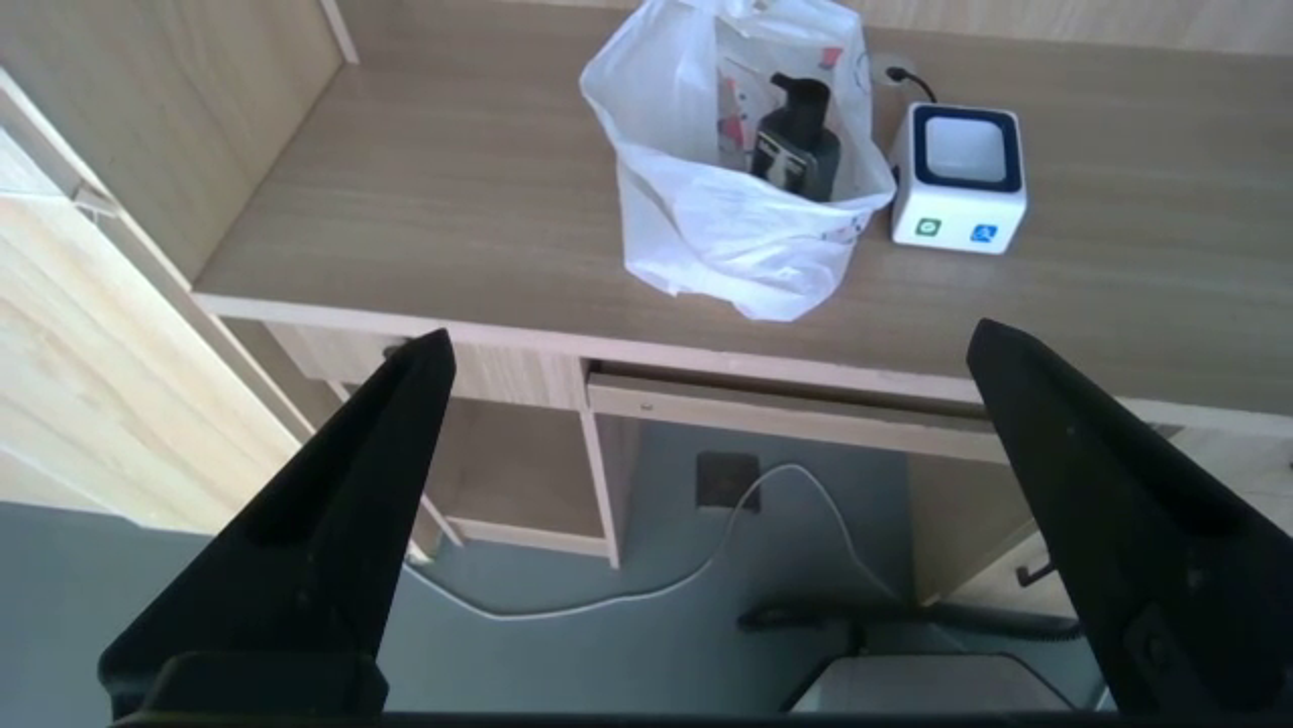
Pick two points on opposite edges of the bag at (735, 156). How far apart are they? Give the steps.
True span ≈ 20.3 cm
Endpoints: (618, 181), (870, 129)
Apparent span = √((870 − 618)² + (181 − 129)²) = 257 px
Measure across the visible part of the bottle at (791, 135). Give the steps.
True span ≈ 6.0 cm
Endpoints: (758, 129), (839, 145)
Apparent span = √((839 − 758)² + (145 − 129)²) = 83 px
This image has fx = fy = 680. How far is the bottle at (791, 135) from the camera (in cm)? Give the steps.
Depth = focal length × true span / apparent span = 680 × 6.0 / 83 = 49.2 cm
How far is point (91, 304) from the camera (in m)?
0.541
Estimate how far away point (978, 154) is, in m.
0.533
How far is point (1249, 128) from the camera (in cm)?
64.4
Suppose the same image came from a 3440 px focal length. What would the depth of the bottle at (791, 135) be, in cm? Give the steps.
Depth = focal length × true span / apparent span = 3440 × 6.0 / 83 = 248.7 cm
